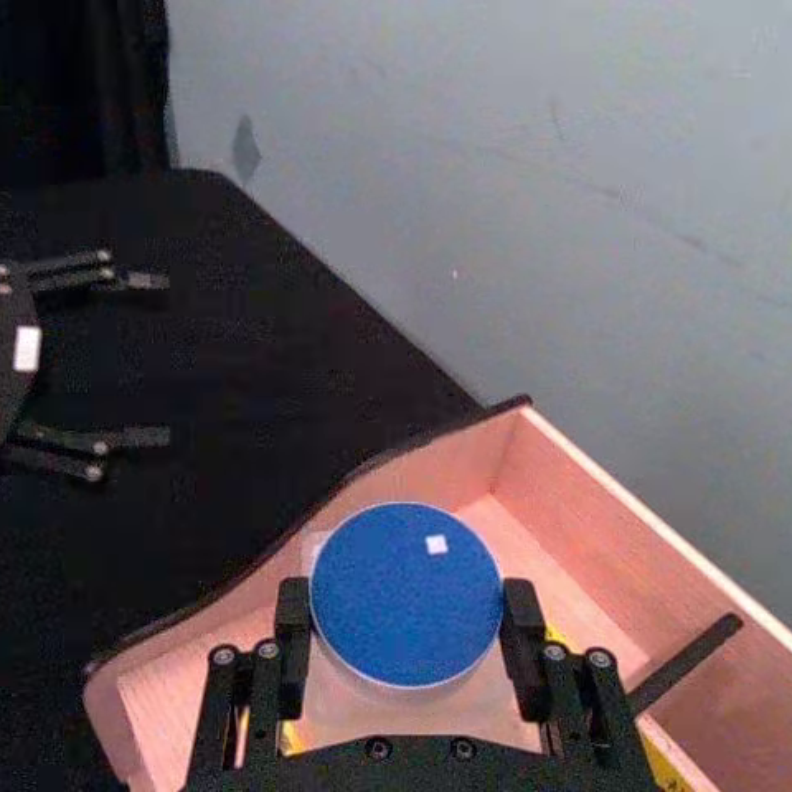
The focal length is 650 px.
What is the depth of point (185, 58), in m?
0.739
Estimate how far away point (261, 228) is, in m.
0.647
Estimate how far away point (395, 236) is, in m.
0.512
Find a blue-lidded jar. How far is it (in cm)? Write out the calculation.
Location: (406, 570)
Edge pixels: (340, 528), (474, 662)
Span in pixels = sqrt((474 - 340)^2 + (662 - 528)^2) = 190 px
Physical span ≈ 4.4 cm
Distance from the camera = focal length * physical span / span in pixels = 650 * 4.4 / 190 = 15.1 cm
